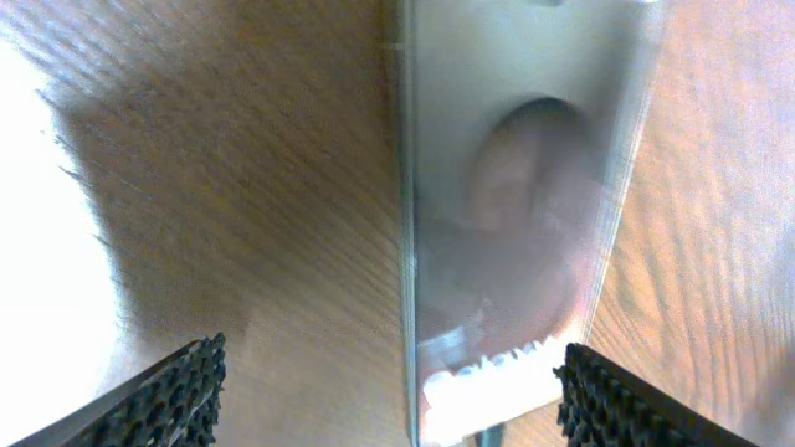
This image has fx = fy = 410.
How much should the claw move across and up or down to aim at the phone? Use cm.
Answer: right 3.8 cm / up 6.0 cm
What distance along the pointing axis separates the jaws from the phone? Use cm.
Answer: 5.8 cm
